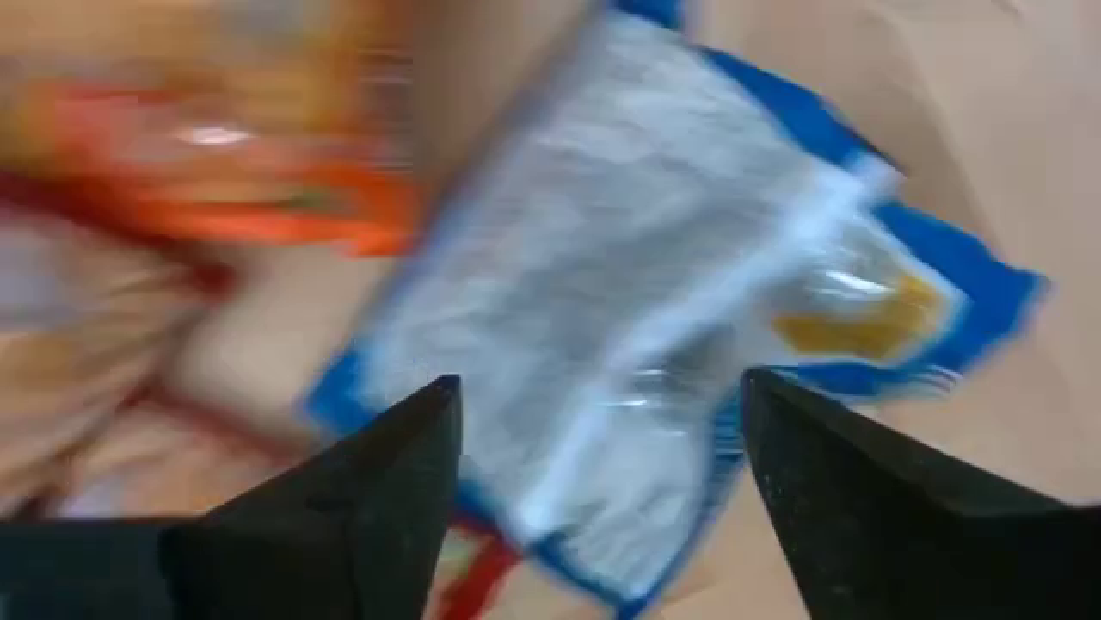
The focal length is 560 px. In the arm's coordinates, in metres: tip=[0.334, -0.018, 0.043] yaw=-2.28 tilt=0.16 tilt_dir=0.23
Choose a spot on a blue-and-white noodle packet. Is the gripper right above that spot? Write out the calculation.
Blue-and-white noodle packet: pixel (675, 243)
Spot straight below the gripper: (610, 334)
Error right in the picture ≈ 0.016 m
Error up in the picture ≈ 0.026 m
Picture right, in the arm's axes = (cos(yaw), sin(yaw)) = (cos(-2.28), sin(-2.28)) = (-0.651, -0.759)
Picture up, in the arm's axes = (-sin(yaw), cos(yaw)) = (0.759, -0.651)
Move = error right × picture right + error up × picture up = 0.016 × (-0.651, -0.759) + 0.026 × (0.759, -0.651) = (0.009, -0.029) m
Goal = tip + move = (0.334, -0.018) + (0.009, -0.029) = (0.343, -0.047) m
Distance to move = √(0.009² + (-0.029)²) = 0.030 m
Lined up (within 0.02 m)? 0.030 ≥ 0.02, so no
